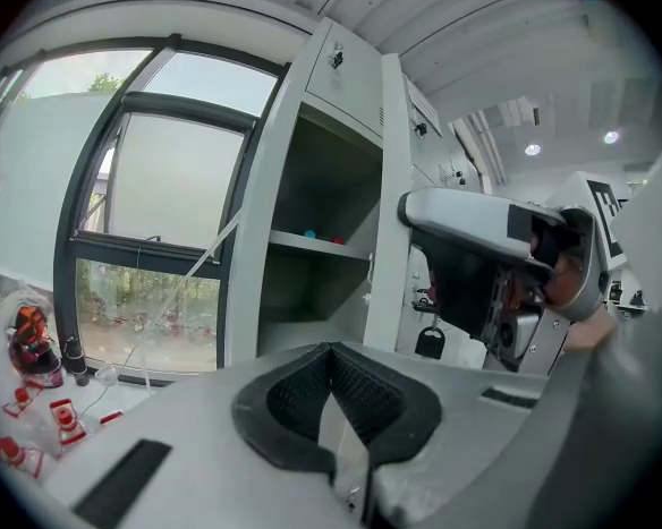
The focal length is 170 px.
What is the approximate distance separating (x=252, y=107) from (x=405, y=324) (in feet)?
4.334

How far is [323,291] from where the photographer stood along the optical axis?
570 mm

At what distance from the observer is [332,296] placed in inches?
20.73

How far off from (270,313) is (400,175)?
524 mm

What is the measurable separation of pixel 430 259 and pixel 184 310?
1.150m

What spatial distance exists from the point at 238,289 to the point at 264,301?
0.433m

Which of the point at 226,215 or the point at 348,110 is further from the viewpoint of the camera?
the point at 226,215

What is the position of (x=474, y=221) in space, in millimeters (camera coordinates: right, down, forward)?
(77, -23, 75)

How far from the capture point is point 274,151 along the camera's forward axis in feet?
0.634

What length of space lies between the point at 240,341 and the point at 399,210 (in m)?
0.213

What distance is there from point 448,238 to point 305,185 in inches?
21.48

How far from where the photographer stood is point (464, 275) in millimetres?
116

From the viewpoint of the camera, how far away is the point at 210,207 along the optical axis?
0.746m

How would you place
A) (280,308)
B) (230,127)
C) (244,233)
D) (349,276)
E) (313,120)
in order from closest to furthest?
(244,233) → (313,120) → (349,276) → (280,308) → (230,127)

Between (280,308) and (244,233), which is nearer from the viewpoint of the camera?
(244,233)

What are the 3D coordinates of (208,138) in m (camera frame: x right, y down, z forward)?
(-0.695, -0.714, 0.703)

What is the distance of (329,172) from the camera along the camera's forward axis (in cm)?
43.6

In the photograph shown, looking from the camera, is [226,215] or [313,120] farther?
[226,215]

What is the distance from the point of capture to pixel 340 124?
0.253m

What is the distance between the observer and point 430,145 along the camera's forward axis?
0.442 meters

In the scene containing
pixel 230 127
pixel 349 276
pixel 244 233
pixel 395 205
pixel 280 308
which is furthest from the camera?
pixel 230 127

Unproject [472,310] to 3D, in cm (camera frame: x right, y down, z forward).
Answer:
(11.6, 3.9, 11.6)

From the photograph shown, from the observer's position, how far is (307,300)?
2.164 feet
